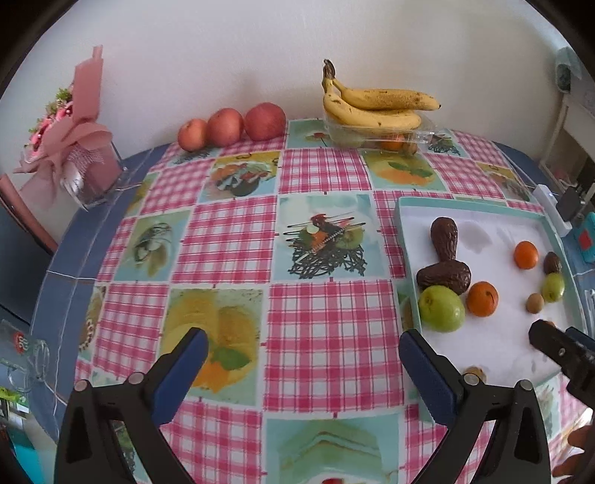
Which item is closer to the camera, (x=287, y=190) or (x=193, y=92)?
(x=287, y=190)

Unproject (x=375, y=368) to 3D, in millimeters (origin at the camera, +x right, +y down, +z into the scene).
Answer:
(68, 109, 169)

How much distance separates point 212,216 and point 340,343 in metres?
0.23

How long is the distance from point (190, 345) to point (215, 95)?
1.657 feet

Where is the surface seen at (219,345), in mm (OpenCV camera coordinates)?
(-75, 97, 195)

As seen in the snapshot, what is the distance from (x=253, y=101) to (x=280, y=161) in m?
0.20

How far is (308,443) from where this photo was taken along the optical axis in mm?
134

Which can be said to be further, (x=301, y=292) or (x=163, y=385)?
(x=301, y=292)

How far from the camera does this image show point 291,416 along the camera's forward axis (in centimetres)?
15.1

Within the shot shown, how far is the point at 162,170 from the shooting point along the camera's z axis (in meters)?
0.39

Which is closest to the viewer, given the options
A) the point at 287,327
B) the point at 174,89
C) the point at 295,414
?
the point at 295,414

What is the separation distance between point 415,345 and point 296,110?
1.591 feet

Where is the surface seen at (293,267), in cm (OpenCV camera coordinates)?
(-0.4, 2.6, 23.8)

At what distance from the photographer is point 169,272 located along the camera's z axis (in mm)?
250

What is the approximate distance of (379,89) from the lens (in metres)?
0.30

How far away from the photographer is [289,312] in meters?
0.21

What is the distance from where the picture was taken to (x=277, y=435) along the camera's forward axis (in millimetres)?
140

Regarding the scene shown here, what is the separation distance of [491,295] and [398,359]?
0.370ft

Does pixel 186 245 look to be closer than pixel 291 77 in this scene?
Yes

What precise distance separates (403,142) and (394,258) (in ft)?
0.71

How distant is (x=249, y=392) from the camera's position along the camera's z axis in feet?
0.55

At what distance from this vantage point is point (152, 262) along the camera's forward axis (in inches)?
10.36

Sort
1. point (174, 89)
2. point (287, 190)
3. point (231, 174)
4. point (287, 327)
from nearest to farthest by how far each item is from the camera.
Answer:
point (287, 327)
point (287, 190)
point (231, 174)
point (174, 89)
